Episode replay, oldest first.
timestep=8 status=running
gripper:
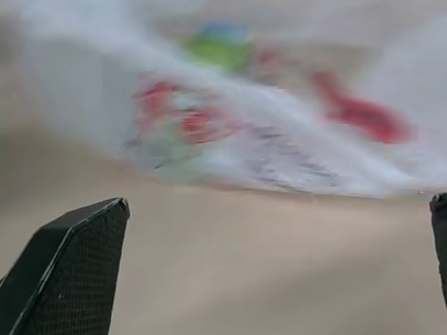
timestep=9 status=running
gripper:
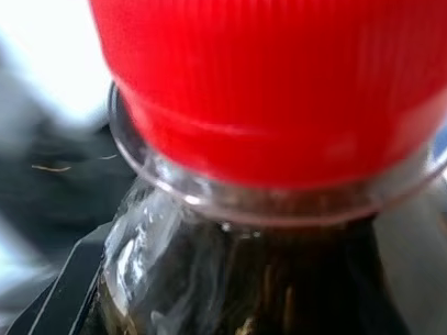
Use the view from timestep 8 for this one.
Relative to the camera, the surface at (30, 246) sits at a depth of 7.1 cm.
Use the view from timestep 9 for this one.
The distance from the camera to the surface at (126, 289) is 6.5 cm.
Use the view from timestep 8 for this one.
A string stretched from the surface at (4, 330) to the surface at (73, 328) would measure 1.5 cm.
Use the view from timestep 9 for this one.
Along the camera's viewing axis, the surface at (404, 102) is 5.7 cm out.
